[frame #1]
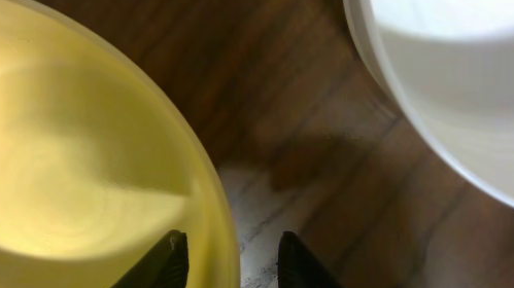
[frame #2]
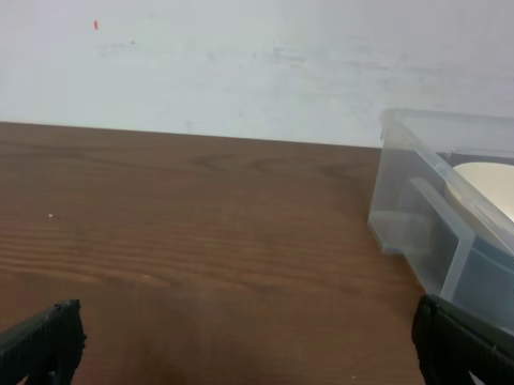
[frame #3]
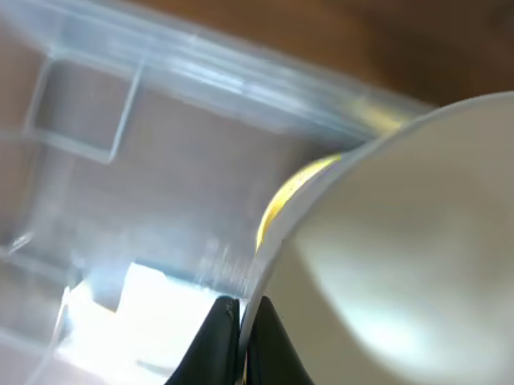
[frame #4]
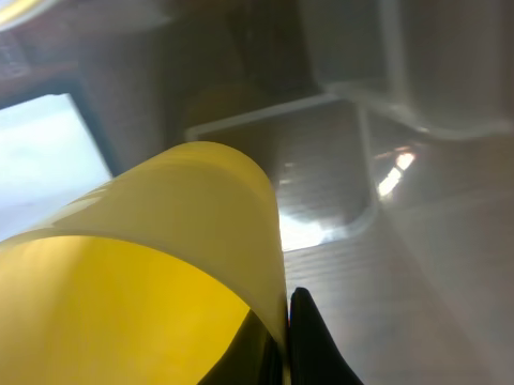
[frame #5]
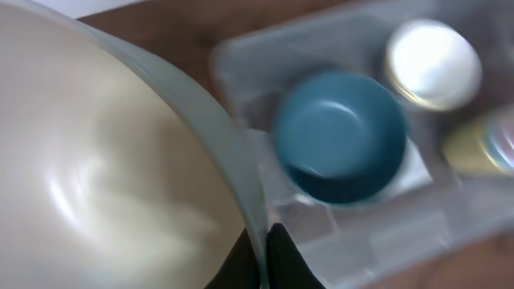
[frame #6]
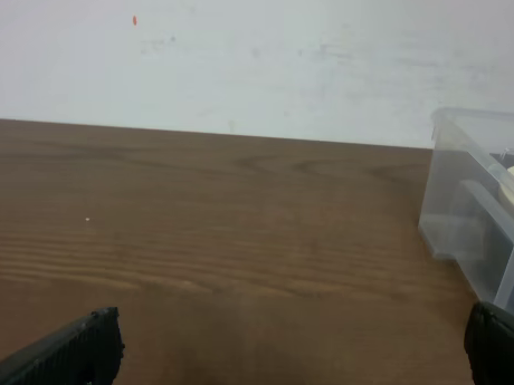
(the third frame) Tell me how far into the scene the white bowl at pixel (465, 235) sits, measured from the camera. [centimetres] approximately 14 centimetres
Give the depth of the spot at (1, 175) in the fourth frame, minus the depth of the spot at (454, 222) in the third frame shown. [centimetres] 3 centimetres
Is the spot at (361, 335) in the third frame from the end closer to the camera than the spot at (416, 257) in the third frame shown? no
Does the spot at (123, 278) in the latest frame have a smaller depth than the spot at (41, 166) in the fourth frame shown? no
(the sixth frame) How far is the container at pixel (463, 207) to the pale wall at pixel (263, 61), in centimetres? approximately 37 centimetres
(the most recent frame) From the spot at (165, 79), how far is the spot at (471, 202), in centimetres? approximately 47 centimetres
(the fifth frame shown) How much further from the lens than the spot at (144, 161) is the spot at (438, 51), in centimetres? approximately 23 centimetres
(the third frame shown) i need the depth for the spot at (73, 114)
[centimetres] approximately 31 centimetres
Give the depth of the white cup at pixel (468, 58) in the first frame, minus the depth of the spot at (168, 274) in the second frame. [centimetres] -22 centimetres
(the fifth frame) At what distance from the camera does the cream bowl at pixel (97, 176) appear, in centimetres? approximately 14 centimetres
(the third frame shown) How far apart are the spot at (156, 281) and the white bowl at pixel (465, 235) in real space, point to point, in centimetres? approximately 25 centimetres
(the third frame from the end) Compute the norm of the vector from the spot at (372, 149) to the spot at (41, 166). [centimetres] approximately 15 centimetres
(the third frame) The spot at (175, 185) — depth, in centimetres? approximately 32 centimetres
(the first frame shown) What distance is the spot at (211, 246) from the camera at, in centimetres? approximately 11 centimetres
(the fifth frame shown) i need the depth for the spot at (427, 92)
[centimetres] approximately 37 centimetres
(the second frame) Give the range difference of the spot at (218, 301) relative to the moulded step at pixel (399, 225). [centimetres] approximately -5 centimetres
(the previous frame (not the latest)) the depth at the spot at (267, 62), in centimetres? approximately 43 centimetres
